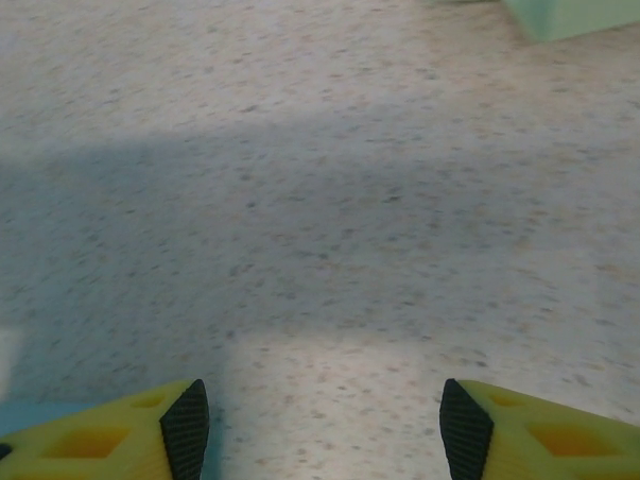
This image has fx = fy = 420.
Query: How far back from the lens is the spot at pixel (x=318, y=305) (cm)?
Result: Looks like 19.3 cm.
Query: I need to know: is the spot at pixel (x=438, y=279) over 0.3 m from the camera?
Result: nope
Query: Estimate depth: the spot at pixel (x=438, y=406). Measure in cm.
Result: 16.6 cm.
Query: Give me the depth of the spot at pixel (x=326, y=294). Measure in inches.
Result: The depth is 7.6 in.
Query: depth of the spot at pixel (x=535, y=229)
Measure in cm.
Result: Approximately 17.7 cm.
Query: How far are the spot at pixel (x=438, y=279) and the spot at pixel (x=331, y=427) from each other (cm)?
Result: Just about 7.8 cm.
